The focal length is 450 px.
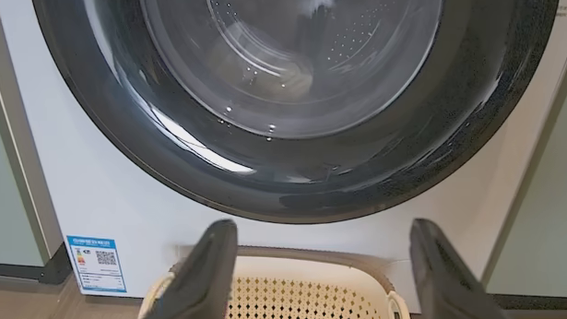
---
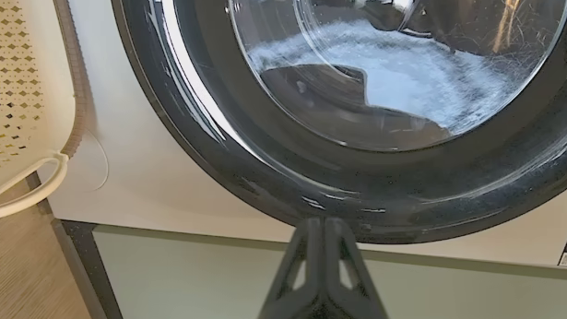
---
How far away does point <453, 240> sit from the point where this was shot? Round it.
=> 50 centimetres
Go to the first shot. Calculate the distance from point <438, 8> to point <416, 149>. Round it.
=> 14 centimetres
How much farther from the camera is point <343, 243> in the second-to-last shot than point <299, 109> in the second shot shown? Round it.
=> 12 centimetres
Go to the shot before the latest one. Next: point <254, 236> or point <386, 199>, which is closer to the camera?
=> point <386, 199>
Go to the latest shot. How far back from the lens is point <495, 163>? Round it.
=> 43 centimetres
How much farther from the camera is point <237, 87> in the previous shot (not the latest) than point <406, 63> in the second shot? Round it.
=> 8 centimetres
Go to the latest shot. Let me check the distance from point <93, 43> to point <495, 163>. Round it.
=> 44 centimetres
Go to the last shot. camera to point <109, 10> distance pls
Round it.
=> 47 centimetres
